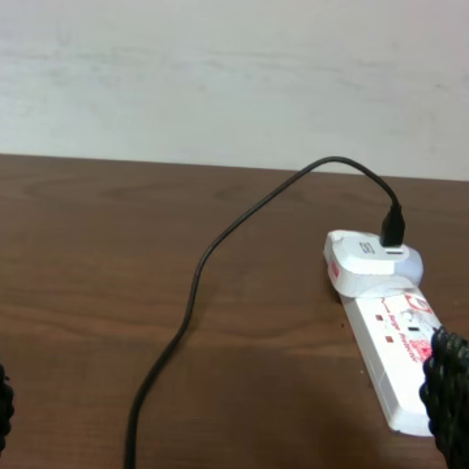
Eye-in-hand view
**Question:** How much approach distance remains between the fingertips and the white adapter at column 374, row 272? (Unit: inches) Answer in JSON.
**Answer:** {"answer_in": 8.6}

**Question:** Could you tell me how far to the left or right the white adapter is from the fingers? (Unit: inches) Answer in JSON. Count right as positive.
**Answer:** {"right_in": 5.1}

